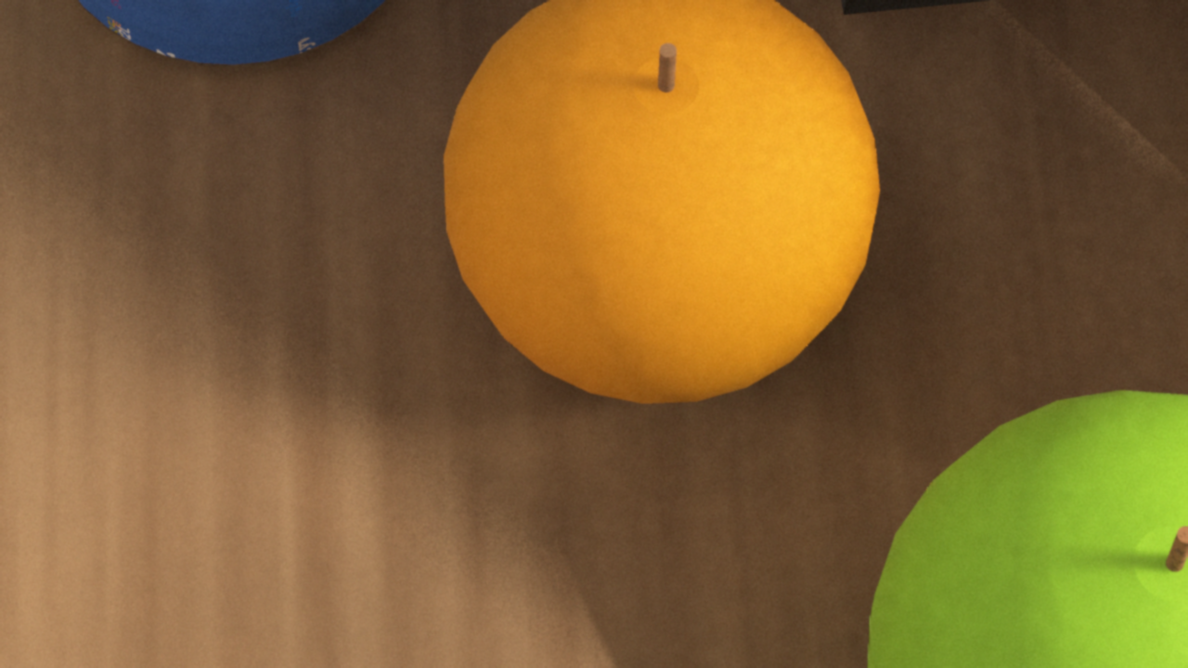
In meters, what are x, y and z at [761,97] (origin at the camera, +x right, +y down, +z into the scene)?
(0.025, -0.035, 0.539)

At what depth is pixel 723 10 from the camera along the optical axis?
548 mm

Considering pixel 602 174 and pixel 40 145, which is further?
pixel 40 145

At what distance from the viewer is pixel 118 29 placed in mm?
606

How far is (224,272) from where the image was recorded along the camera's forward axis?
1.948 feet

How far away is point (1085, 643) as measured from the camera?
0.492 m

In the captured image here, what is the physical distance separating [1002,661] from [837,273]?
3.11 inches

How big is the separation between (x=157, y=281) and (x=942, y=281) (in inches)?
5.07

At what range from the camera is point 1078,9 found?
61.8 cm

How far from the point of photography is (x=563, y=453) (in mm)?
580

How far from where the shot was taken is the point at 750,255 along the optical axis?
21.14 inches

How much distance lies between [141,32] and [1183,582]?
0.682 ft

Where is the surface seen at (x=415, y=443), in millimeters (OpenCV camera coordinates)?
(-29, 17, 580)

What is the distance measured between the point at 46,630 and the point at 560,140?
0.373 feet

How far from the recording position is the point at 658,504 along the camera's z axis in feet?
1.890

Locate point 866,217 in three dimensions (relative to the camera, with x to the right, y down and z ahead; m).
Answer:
(0.042, -0.018, 0.554)

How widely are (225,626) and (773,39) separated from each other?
0.125 metres

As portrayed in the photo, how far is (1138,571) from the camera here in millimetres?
494

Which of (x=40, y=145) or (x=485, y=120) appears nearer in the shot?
(x=485, y=120)

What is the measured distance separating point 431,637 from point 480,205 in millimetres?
70
